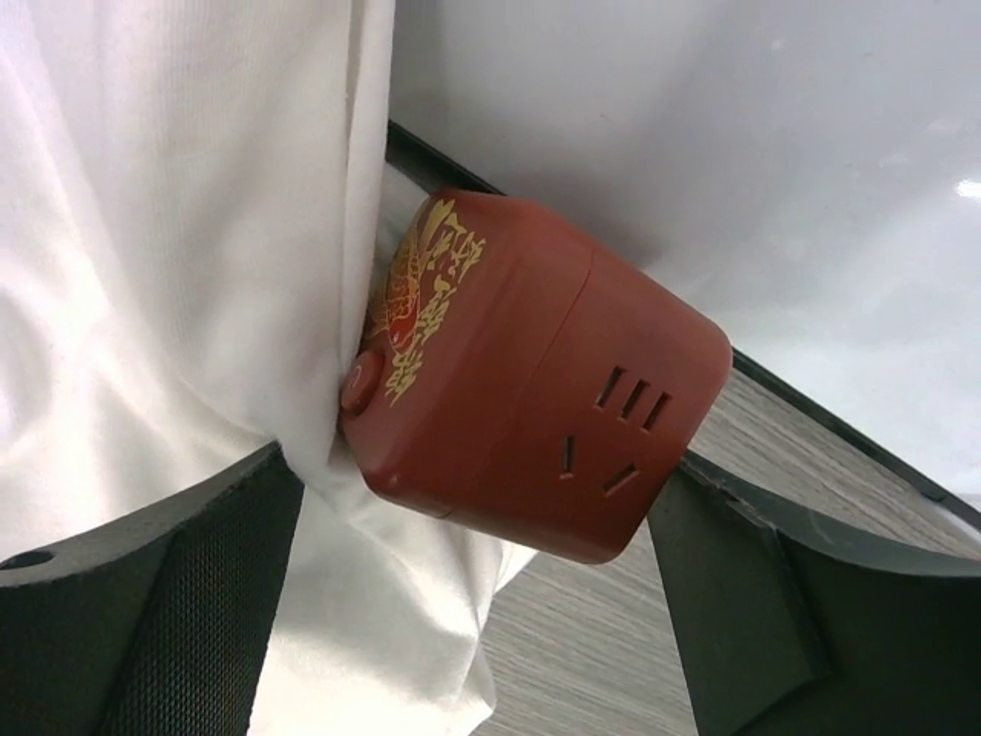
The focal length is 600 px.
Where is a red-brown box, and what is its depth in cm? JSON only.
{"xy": [538, 399], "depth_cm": 10.7}
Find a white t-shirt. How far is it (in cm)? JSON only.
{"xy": [169, 261], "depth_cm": 11.8}
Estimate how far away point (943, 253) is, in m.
0.147
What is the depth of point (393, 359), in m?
0.120
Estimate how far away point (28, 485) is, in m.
0.154
